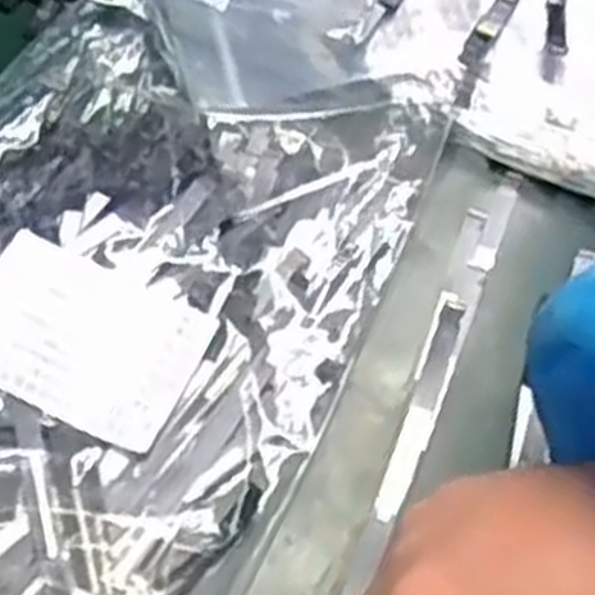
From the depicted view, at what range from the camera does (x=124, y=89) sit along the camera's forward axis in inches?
15.61

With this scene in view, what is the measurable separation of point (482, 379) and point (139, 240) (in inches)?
4.47

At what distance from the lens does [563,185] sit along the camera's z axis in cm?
39.2

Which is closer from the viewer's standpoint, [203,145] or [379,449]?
[379,449]

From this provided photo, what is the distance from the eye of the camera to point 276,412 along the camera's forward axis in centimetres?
32.8

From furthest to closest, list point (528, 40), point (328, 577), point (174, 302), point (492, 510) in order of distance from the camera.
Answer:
point (528, 40)
point (174, 302)
point (328, 577)
point (492, 510)

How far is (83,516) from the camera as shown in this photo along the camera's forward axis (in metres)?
0.301

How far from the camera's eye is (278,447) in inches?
12.58

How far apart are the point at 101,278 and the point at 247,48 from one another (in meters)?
0.113

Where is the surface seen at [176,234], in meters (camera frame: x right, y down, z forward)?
(-0.039, -0.020, 0.359)

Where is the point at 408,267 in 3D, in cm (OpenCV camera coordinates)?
(3.5, -1.0, 36.9)

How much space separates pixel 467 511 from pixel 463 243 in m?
0.142

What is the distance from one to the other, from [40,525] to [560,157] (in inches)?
8.30

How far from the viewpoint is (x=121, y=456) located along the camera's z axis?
0.318m

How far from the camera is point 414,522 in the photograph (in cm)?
26.0

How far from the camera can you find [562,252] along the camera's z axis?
38.6 cm

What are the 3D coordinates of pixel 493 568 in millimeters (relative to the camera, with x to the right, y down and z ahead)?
(38, 53, 230)

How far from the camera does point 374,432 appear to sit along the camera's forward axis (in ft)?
1.102

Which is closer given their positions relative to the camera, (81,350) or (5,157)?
(81,350)

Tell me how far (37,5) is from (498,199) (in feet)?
0.612

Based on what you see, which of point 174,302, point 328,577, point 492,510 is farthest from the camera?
point 174,302

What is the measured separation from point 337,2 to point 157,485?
19.0cm

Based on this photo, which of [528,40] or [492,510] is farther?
[528,40]
